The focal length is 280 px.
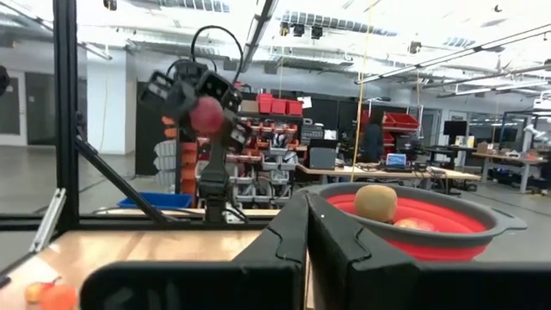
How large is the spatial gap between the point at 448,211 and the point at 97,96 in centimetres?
608.8

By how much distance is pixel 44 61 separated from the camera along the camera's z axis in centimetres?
465.5

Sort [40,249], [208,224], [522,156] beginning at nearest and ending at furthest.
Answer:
[40,249]
[208,224]
[522,156]

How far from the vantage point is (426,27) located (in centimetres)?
437.1

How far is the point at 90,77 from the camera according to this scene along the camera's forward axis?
5.110m

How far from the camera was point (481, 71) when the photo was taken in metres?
5.284

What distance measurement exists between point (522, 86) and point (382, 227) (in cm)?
712.3

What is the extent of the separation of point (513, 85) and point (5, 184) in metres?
8.544

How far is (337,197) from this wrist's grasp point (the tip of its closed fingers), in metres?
0.297

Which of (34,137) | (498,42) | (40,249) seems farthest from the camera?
(34,137)

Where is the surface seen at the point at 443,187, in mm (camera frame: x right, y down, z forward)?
(1778, 322, 2924)

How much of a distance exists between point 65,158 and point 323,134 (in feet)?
14.778

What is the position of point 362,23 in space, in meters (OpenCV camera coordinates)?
(1.299, -2.027, 4.185)

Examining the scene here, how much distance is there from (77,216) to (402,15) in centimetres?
476.0

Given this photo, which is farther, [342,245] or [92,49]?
[92,49]

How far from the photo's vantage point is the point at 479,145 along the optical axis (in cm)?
553.0

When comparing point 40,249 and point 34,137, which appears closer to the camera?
point 40,249

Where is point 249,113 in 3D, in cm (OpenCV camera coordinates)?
(-24.0, -38.5, 243.7)

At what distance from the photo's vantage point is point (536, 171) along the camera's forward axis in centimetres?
542.9

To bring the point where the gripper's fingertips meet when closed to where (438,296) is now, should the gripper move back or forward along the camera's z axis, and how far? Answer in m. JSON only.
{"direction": "back", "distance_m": 0.074}

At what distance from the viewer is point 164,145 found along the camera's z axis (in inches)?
111.24

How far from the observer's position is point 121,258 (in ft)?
1.892

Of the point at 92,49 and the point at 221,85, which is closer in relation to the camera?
the point at 221,85

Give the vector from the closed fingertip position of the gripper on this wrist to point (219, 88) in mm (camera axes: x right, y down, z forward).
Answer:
(-110, -139, 377)

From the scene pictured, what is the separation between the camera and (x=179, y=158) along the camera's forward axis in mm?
2766

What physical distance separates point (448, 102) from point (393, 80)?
1233 millimetres

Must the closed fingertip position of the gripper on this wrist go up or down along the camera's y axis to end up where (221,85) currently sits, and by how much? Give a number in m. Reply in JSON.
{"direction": "up", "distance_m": 0.144}
